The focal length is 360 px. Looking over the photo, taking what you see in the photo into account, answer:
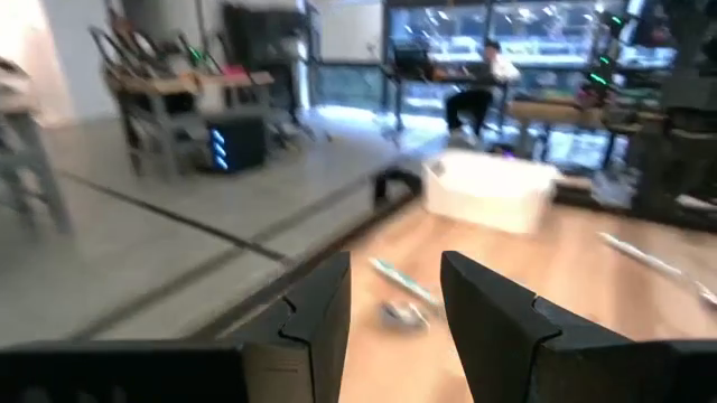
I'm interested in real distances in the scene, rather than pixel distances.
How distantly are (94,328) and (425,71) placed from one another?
150.34 inches

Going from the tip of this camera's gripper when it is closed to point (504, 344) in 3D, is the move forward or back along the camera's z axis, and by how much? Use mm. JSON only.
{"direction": "back", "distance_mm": 41}

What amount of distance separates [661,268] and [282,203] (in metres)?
2.51

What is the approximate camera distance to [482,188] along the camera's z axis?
65.7 centimetres

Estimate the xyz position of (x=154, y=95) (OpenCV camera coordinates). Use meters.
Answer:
(-1.636, -0.860, 2.829)

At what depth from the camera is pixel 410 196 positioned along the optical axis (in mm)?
668

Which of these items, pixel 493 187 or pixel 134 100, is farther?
pixel 134 100

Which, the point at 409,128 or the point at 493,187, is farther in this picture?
the point at 409,128

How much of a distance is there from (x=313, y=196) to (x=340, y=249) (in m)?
2.42

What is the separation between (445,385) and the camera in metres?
0.31

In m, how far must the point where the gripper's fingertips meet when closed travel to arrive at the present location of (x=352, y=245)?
0.41

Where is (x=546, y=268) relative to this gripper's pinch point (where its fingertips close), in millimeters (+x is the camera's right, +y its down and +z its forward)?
(231, 64, 363)

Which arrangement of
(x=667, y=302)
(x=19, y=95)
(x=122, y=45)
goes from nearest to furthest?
(x=667, y=302)
(x=19, y=95)
(x=122, y=45)

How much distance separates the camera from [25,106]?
2.00m

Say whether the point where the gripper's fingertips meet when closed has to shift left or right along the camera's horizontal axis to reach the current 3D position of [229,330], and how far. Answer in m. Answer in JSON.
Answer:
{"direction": "left", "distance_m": 0.142}

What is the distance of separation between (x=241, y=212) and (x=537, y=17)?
3.89 metres

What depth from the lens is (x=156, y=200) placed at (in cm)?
282.1

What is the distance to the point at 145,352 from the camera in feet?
0.11

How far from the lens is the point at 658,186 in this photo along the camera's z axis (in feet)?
1.90

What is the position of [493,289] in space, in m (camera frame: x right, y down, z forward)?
(0.028, 0.018, 0.078)

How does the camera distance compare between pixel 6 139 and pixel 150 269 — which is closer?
pixel 150 269

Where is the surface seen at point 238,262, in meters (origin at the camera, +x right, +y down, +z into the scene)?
(-0.685, 0.318, 2.000)

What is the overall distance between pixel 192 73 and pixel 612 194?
10.862 feet

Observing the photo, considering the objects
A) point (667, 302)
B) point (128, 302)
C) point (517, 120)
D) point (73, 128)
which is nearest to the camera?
point (667, 302)

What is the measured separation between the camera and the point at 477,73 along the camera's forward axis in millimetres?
3986

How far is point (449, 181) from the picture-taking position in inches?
26.44

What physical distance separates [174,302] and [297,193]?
56.80 inches
